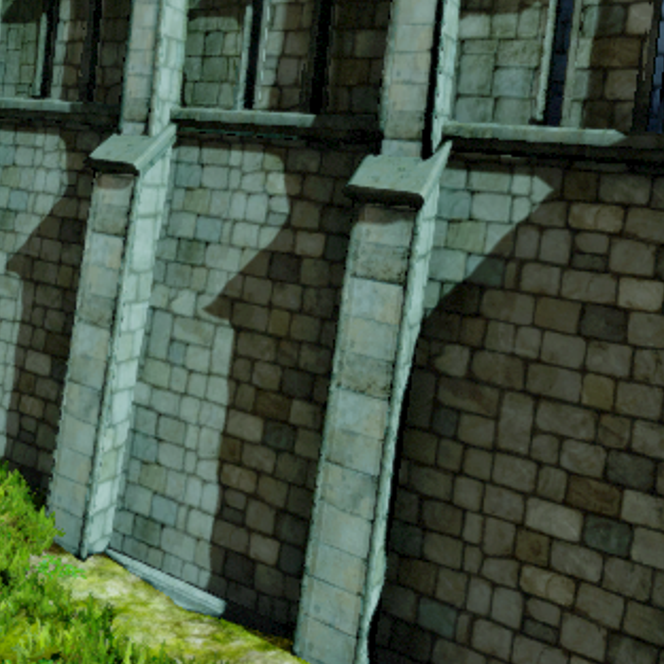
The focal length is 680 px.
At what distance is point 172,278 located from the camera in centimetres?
872

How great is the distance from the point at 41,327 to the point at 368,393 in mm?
5324

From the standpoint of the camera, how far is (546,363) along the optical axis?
6691 millimetres

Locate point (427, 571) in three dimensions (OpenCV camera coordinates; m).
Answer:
(0.97, 2.34, 7.37)

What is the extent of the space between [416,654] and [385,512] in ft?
4.81

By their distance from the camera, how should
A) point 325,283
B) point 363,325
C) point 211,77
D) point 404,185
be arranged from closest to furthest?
1. point 404,185
2. point 363,325
3. point 325,283
4. point 211,77

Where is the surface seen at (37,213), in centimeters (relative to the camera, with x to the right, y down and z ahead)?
(-427, -178, 980)

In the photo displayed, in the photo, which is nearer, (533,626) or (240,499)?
(533,626)

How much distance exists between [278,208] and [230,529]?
378 cm

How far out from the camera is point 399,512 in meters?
7.47

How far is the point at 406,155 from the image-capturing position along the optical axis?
22.4ft

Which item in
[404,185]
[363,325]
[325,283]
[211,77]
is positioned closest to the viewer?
[404,185]

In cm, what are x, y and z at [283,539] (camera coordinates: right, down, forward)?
(-54, 224, 814)

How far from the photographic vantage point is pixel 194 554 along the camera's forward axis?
343 inches

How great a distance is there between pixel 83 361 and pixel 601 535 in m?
6.16

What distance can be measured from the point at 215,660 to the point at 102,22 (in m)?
7.93

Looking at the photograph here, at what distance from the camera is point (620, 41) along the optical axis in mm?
6075

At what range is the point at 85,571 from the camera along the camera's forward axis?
867cm

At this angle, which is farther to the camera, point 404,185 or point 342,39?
point 342,39

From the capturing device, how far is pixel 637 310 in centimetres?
627

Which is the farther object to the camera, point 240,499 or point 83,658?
point 240,499

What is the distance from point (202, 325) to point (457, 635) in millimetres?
4335

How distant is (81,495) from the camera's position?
886 cm
